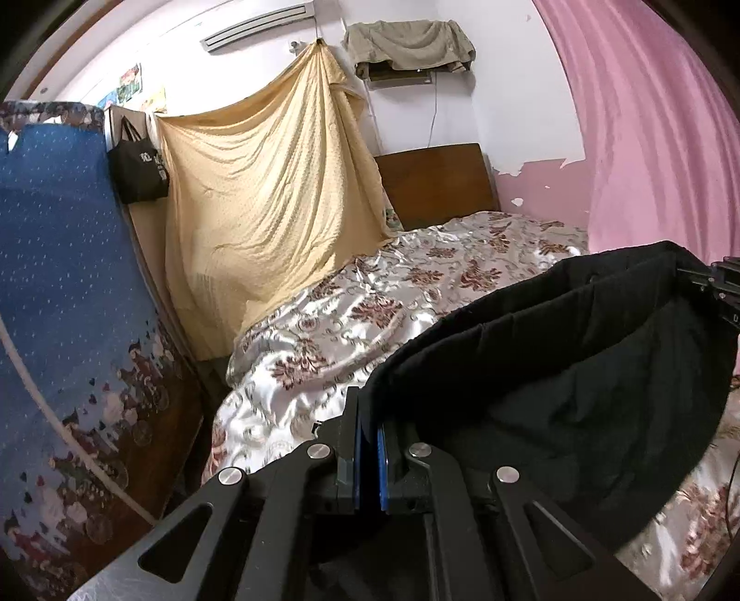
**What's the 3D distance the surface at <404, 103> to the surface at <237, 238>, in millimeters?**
1306 millimeters

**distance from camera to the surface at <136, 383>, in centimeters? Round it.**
67 centimeters

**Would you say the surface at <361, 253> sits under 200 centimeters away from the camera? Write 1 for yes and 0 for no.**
1

